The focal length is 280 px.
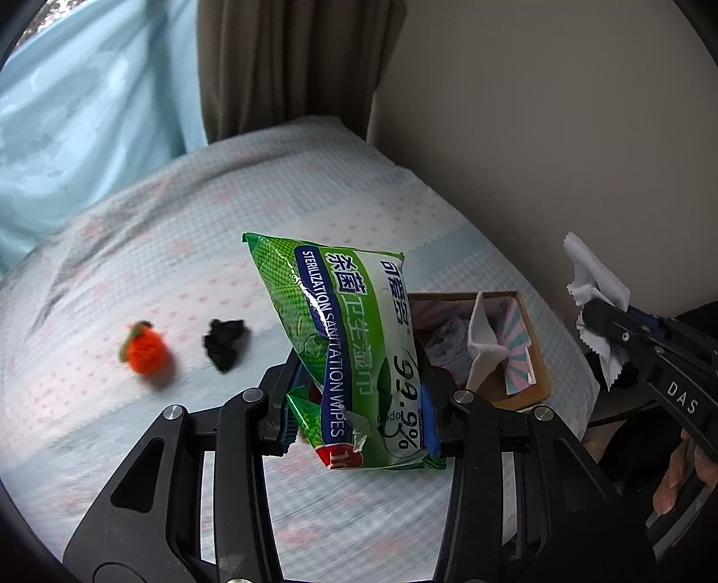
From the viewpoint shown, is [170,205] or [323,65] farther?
[323,65]

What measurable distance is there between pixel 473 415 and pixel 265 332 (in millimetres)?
374

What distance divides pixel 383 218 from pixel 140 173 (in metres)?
0.836

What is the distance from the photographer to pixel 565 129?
1.326 feet

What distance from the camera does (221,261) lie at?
17.68 inches

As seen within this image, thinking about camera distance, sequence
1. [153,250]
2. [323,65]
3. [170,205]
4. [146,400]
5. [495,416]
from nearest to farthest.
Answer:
1. [495,416]
2. [146,400]
3. [153,250]
4. [170,205]
5. [323,65]

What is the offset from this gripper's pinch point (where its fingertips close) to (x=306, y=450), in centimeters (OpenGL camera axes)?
(-7.1, -19.5, -17.9)

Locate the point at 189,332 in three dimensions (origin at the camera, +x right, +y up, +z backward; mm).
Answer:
(-269, -89, -371)

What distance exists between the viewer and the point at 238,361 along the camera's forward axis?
364mm

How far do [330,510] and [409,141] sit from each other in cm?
91.6

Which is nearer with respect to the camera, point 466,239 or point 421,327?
point 421,327

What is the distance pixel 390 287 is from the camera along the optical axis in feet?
0.305

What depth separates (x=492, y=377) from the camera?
37.9cm

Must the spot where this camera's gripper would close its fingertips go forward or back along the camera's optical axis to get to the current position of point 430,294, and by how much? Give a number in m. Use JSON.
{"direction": "forward", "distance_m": 0.216}

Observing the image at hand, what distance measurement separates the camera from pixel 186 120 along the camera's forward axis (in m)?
0.673

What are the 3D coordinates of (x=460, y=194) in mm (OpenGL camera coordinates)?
(286, 234, -735)

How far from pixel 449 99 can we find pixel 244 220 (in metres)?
0.599

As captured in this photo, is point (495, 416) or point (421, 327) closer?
point (495, 416)

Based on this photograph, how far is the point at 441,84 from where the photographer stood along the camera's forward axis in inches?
23.46

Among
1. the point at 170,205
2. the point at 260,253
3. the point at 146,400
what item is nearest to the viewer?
the point at 260,253

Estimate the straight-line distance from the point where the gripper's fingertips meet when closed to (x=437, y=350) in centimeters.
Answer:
26.9

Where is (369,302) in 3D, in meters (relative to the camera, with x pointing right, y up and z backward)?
(0.003, -0.008, -0.085)

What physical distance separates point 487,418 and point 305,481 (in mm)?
331

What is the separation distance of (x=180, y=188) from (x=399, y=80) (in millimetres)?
685

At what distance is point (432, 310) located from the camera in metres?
0.371

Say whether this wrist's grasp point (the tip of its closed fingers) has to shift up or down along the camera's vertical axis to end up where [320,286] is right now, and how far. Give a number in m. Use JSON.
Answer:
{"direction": "up", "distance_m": 0.032}

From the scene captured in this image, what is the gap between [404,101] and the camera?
721mm
